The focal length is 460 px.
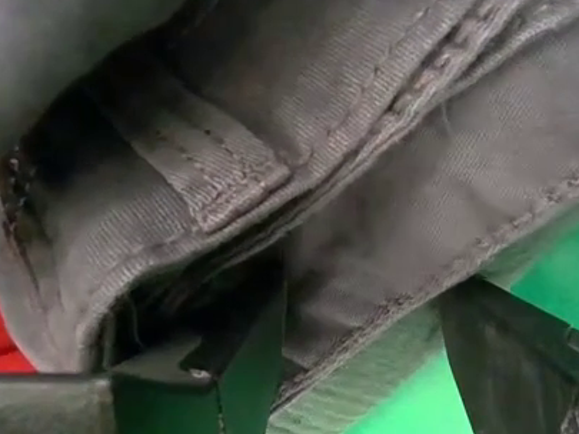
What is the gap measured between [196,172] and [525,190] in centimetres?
5.7

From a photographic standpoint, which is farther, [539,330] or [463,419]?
[463,419]

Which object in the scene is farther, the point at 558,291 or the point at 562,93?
the point at 558,291

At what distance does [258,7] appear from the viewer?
3.15 inches

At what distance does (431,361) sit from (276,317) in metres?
0.055

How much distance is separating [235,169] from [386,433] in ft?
0.325

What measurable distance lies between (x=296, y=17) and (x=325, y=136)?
2.1 centimetres

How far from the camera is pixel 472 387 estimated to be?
0.283 ft

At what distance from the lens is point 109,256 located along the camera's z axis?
7.2 centimetres

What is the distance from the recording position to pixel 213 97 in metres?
0.084

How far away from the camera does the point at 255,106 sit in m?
0.081

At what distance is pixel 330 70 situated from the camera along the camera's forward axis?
77 mm

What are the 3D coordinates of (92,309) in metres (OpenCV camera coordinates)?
(-0.030, 0.014, 0.071)

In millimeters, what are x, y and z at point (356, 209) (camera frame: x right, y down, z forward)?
(13, -2, 90)

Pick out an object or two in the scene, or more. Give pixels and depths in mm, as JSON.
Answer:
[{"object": "dark garment", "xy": [333, 326], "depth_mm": 98}]

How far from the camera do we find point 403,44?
0.237 feet

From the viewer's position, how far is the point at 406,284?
3.56 inches
